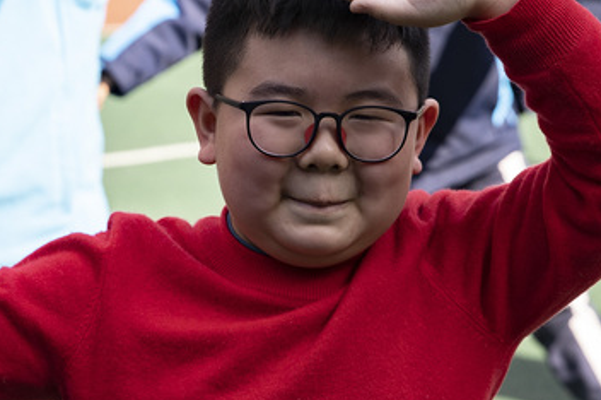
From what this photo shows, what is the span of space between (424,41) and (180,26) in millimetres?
1890

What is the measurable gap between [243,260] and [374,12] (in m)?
0.41

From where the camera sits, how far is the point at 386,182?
205 centimetres

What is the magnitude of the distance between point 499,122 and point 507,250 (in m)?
2.19

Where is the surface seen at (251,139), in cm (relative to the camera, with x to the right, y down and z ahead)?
(-6, -8, 203)

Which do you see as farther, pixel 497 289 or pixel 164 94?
pixel 164 94

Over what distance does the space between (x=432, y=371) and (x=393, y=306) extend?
95 millimetres

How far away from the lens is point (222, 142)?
210cm

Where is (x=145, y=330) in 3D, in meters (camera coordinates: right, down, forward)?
(-0.20, 0.17, 2.08)

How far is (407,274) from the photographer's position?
6.94 ft

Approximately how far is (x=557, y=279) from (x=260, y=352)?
387 millimetres

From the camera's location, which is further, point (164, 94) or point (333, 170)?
point (164, 94)

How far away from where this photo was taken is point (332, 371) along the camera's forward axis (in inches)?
80.8

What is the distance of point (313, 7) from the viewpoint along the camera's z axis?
2007 millimetres

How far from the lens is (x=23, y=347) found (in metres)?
2.10

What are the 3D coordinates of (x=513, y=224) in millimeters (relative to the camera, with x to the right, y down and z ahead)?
(272, 31, 2127)

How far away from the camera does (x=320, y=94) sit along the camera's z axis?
201 centimetres

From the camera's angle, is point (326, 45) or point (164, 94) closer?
point (326, 45)

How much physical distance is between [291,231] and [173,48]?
1.95 metres

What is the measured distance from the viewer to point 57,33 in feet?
10.9

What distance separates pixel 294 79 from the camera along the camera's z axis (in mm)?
2016
